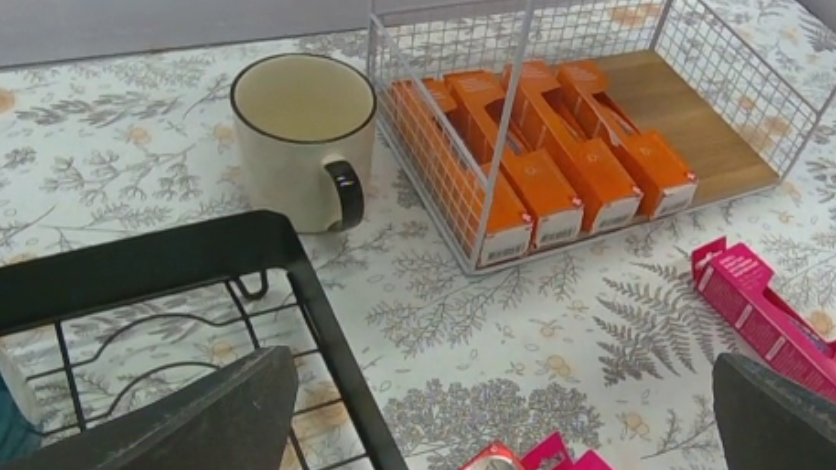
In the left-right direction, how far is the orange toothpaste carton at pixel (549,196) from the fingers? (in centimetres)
right: 2.7
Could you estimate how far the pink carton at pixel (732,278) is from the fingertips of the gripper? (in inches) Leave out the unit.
14.7
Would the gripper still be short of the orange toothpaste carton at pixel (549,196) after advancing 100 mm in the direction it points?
Yes
